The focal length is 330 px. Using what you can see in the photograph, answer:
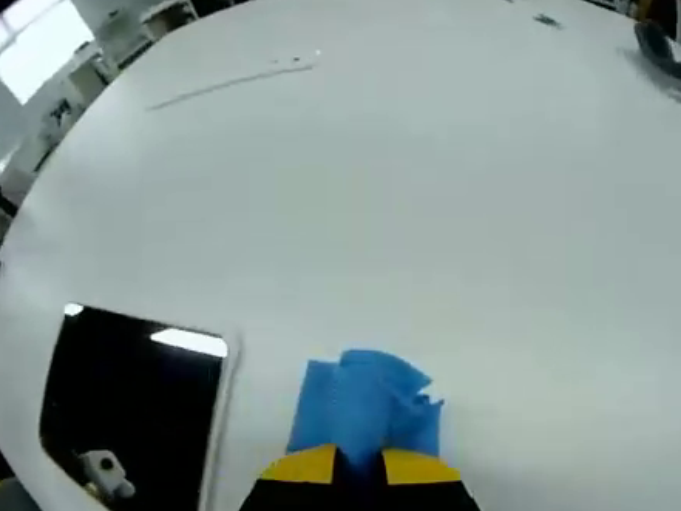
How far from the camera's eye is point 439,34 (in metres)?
0.365

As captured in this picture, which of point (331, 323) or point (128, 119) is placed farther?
point (128, 119)

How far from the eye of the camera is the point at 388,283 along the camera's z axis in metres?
0.194

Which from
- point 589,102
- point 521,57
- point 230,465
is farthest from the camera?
point 521,57

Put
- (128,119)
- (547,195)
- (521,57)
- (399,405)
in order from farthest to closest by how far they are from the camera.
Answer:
(128,119) > (521,57) > (547,195) > (399,405)

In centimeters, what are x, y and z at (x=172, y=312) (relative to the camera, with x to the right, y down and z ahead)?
(-12.7, 3.9, 21.8)

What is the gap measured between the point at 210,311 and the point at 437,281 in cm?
15.2

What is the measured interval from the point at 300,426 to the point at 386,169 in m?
0.192

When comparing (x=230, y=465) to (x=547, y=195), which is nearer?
(x=230, y=465)

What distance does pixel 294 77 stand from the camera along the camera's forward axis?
35.6 centimetres

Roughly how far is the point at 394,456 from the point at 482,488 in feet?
0.283

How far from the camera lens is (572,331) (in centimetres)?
15.4

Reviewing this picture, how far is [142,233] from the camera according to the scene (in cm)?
27.4

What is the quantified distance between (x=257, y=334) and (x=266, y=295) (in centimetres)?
2.6

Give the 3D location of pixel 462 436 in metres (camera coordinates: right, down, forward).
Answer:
(0.064, 0.092, 0.141)

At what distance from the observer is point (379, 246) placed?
208mm

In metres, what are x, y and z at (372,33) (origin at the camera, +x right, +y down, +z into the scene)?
(0.045, -0.331, 0.396)

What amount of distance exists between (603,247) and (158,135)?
500 mm

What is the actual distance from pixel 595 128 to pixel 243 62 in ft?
1.566

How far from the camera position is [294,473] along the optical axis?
0.253 feet

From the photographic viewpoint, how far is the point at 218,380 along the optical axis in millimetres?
178

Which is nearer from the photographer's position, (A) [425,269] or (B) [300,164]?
(A) [425,269]

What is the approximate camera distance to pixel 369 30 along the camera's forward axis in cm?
40.5
